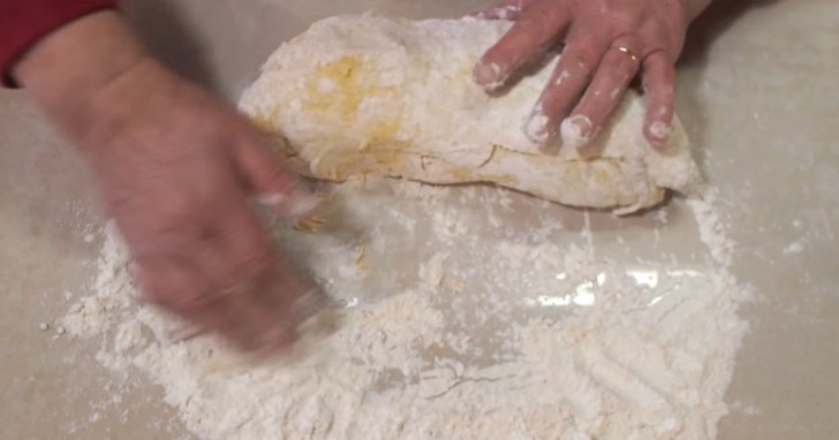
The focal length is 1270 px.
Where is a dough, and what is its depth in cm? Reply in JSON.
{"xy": [444, 115], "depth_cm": 76.5}
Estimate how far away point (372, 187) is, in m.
0.81
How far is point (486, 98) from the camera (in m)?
0.77
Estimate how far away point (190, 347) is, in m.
0.74
